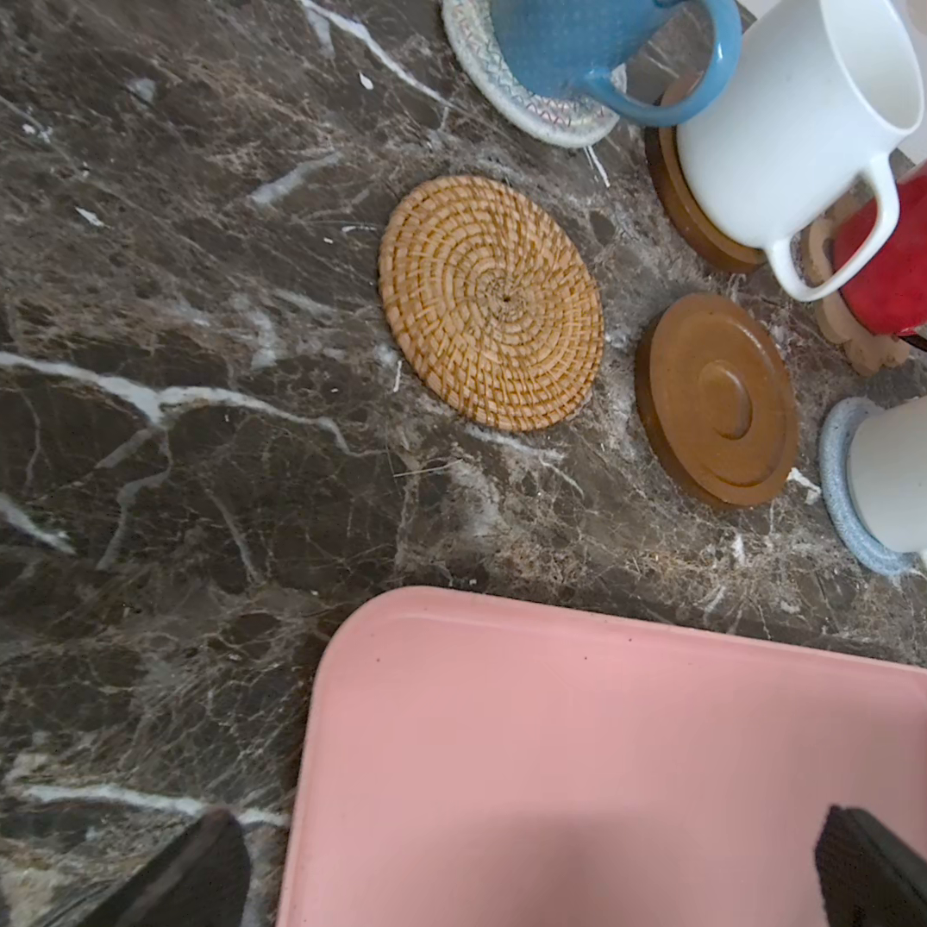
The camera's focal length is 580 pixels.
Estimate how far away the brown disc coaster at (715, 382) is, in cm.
28.6
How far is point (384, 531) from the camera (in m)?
0.212
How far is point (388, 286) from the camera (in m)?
0.225
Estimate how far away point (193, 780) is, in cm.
17.2
